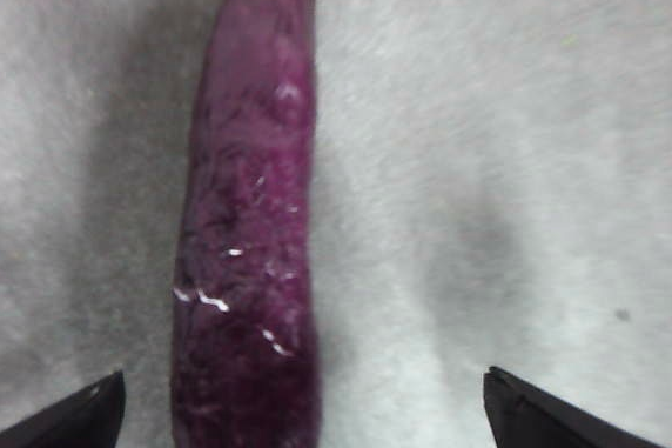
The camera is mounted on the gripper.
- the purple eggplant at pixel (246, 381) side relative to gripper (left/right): left
